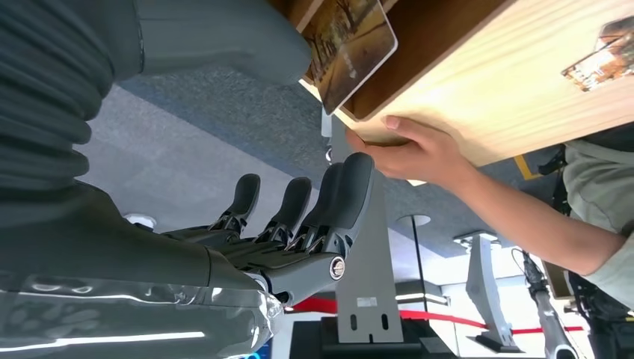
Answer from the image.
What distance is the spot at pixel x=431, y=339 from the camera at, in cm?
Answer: The spot at pixel x=431, y=339 sits about 121.4 cm away.
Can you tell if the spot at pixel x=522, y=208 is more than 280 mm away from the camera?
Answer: Yes.
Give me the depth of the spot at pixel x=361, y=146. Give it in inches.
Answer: Roughly 16.6 in from the viewpoint.
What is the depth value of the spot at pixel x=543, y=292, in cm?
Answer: About 185.7 cm.
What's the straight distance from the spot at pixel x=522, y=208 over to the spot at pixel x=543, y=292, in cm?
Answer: Looks like 184.3 cm.
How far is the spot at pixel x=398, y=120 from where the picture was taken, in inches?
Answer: Its depth is about 14.6 in.
